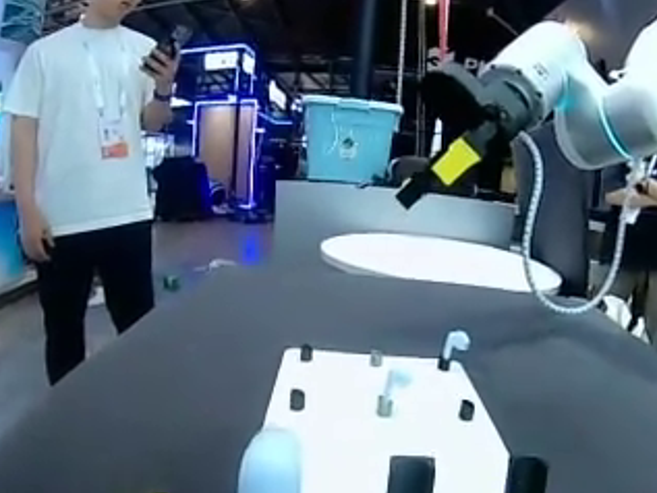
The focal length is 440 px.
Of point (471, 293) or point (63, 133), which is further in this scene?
point (63, 133)

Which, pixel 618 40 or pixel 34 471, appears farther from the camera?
pixel 618 40

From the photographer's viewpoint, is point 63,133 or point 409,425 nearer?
point 409,425

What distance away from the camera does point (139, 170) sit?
1171mm

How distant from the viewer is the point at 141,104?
1149 mm

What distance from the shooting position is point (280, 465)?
134 millimetres

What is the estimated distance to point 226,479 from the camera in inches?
8.01

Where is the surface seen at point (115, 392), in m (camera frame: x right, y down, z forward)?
(-0.163, 0.103, 0.288)

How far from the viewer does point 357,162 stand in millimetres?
1580

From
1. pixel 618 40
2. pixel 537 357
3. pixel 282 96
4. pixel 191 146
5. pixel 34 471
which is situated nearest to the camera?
pixel 34 471

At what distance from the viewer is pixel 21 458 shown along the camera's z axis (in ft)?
0.626

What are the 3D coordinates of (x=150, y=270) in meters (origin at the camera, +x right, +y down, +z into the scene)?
(-0.535, 0.054, 1.242)

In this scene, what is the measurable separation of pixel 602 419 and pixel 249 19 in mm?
6717

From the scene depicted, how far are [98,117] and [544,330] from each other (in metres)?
1.137

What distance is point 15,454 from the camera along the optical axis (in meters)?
0.193

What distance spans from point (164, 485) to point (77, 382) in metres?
0.159

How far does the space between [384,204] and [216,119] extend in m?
4.577

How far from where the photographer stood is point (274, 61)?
607.5 centimetres

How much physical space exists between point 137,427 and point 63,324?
3.468 ft

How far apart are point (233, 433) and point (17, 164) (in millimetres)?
1124

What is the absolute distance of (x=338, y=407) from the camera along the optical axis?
28.2 centimetres

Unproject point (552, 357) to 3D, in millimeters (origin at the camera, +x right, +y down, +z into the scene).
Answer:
(245, 110, 421)

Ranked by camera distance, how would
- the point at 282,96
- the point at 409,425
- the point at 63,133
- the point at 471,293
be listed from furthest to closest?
1. the point at 282,96
2. the point at 63,133
3. the point at 471,293
4. the point at 409,425
